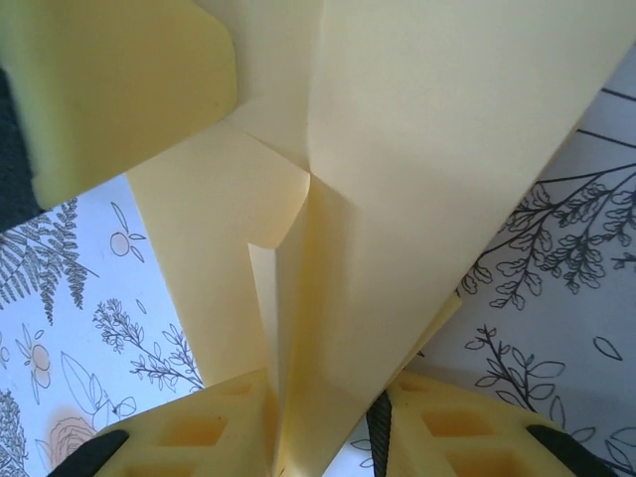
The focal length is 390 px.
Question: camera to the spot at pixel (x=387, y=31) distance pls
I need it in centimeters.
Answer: 6.8 centimeters.

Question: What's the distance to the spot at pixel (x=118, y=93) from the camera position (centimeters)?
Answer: 5.2 centimeters.

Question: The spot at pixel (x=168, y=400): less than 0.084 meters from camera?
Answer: No.

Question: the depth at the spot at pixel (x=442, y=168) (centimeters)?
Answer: 6.6 centimeters.

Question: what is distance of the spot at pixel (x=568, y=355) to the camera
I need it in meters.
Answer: 0.077 meters.

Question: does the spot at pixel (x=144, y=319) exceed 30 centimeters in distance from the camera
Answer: No.

